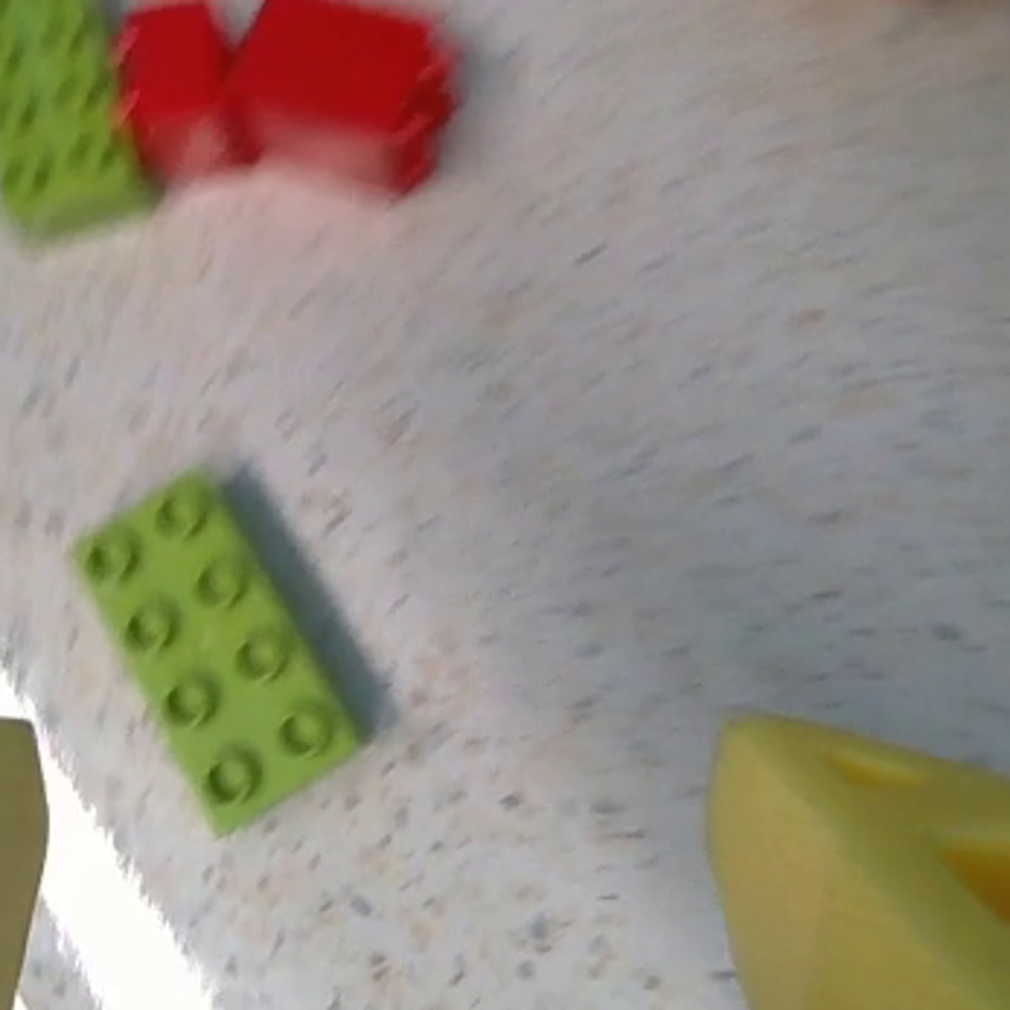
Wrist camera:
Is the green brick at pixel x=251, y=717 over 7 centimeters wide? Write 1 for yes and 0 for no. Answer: 0
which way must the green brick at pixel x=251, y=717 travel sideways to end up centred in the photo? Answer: right
